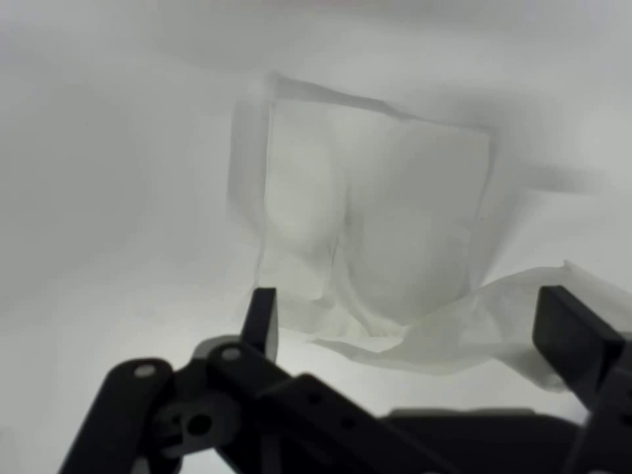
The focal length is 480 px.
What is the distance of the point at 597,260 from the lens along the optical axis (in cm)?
28.1

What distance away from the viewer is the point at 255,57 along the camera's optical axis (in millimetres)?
228

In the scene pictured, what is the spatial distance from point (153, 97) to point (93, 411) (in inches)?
6.71

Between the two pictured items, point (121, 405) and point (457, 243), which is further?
point (457, 243)

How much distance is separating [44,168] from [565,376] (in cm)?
23.5

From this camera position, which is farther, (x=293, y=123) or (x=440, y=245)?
(x=440, y=245)

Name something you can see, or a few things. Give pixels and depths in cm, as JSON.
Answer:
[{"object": "napkin", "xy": [414, 197], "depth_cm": 25.7}]

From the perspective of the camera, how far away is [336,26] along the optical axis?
22.8 centimetres

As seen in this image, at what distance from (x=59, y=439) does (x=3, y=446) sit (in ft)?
0.099

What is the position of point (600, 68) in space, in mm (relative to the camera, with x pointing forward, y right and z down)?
(248, 146, -87)

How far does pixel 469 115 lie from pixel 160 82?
15.3 centimetres

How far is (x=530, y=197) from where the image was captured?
0.867ft

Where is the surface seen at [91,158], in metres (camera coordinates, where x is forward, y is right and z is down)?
(0.234, -0.108, -0.038)

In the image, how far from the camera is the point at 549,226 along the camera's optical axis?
0.888 ft

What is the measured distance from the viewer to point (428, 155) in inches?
9.90

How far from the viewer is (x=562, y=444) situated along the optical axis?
8.6 centimetres

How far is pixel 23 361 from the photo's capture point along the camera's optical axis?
0.260 metres

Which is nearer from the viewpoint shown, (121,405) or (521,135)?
(121,405)
